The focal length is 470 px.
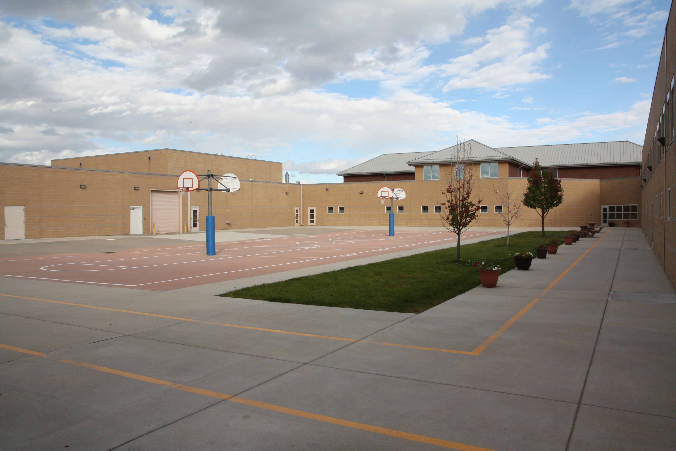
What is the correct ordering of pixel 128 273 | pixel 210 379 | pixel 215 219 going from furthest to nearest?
pixel 215 219, pixel 128 273, pixel 210 379

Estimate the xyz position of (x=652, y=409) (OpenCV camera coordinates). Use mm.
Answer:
(3027, 1772, 4574)

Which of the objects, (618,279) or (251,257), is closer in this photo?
(618,279)

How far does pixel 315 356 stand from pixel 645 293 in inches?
341

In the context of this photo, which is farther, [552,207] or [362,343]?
[552,207]

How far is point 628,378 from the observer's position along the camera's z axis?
5414mm

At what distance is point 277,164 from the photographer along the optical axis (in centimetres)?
6241

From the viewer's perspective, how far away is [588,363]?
236 inches

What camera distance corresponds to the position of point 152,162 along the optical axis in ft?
164

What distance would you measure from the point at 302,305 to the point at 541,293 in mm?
5691

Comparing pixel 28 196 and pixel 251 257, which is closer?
pixel 251 257

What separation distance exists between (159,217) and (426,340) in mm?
37635

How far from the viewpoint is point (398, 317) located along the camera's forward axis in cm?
877

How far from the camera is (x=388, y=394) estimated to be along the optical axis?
5.04 meters

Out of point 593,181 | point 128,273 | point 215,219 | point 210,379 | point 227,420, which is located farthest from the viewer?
point 593,181

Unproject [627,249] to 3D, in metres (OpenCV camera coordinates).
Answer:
(13.58, 1.15, 22.25)

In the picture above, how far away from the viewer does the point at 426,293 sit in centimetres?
1107

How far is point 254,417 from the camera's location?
14.9 ft

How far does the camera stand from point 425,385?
17.4 ft

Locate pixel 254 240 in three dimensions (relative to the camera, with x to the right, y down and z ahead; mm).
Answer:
(-5954, 1038, 33656)

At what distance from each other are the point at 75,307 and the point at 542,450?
30.8 feet

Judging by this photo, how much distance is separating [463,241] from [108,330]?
24849mm

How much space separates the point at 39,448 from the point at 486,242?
2695cm
